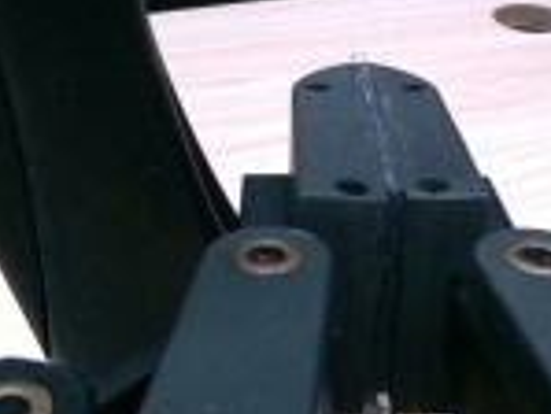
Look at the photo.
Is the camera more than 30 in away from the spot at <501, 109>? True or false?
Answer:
False
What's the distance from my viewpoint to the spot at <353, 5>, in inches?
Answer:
21.8 in
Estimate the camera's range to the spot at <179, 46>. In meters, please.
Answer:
0.509 m
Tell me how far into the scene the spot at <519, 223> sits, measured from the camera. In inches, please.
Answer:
14.2 in
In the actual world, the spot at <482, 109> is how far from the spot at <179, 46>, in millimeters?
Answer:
195 mm
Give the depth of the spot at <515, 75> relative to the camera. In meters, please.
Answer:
0.469 m
